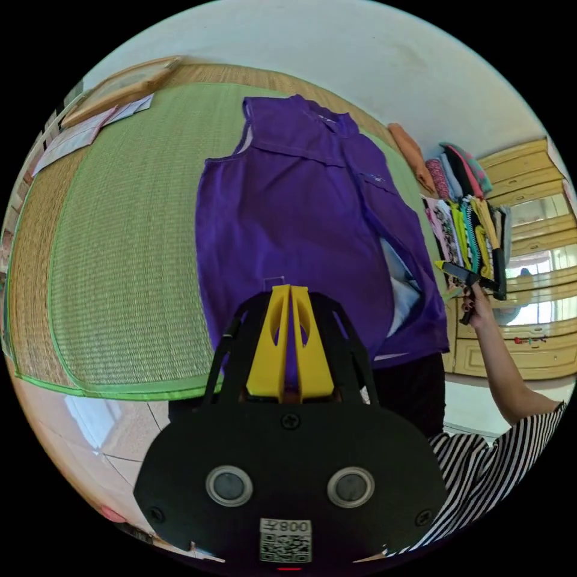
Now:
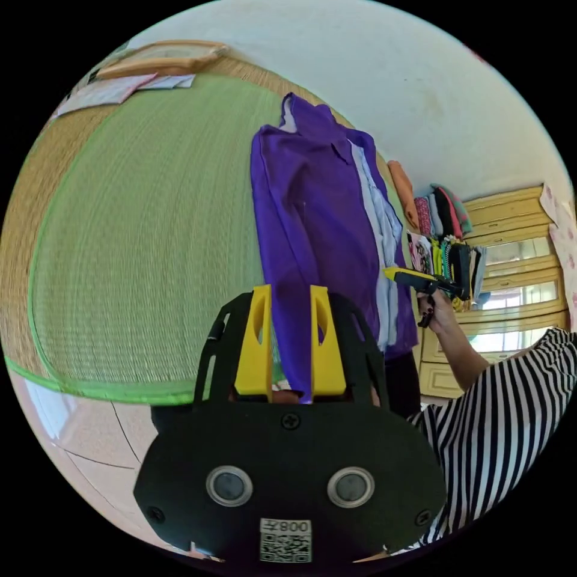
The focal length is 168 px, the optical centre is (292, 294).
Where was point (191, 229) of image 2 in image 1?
[164, 232]
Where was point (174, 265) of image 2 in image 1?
[152, 267]
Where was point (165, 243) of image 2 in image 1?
[143, 249]
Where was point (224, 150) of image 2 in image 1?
[189, 151]
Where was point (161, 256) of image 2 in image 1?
[141, 261]
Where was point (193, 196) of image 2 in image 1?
[164, 202]
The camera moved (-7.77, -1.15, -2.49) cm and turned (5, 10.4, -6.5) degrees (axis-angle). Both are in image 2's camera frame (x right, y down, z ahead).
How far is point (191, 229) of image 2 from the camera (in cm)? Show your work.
In image 1: (164, 232)
Lens distortion: too large to triangulate
Depth by eye: about 19.5 cm
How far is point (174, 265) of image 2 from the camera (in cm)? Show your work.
In image 1: (152, 267)
Lens distortion: too large to triangulate
Depth by eye: about 17.9 cm
